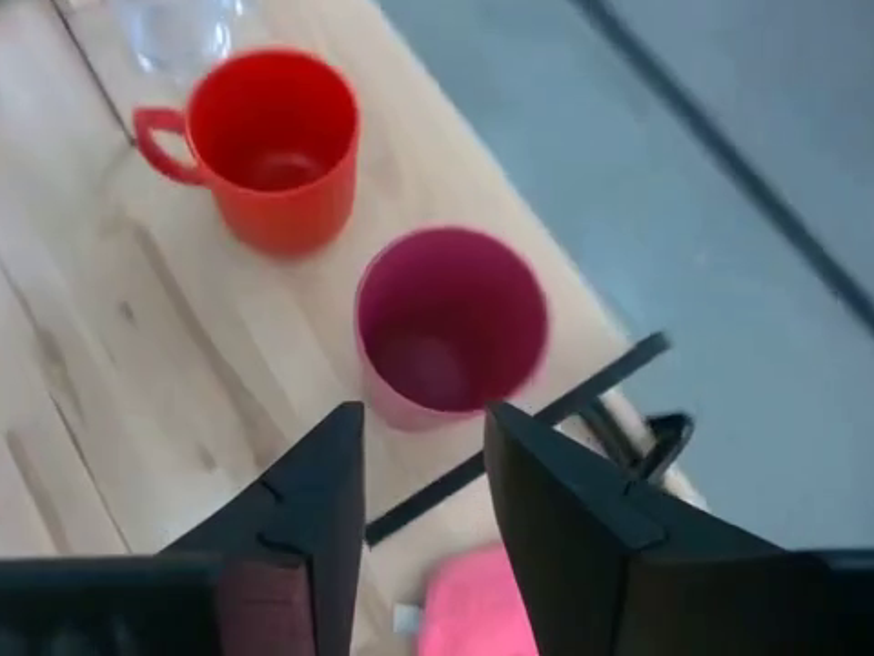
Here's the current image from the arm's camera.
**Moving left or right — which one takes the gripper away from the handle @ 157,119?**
right

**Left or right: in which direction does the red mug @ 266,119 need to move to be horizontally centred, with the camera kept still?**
right

